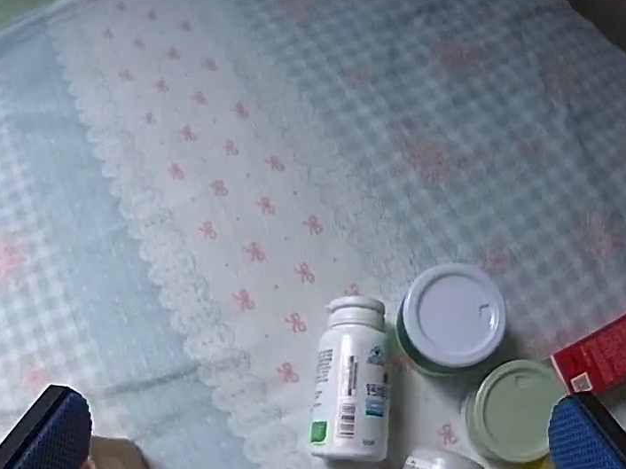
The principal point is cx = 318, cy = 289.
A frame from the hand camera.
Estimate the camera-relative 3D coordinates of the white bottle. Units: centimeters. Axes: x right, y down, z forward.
(1.7, 8.8, 32.5)
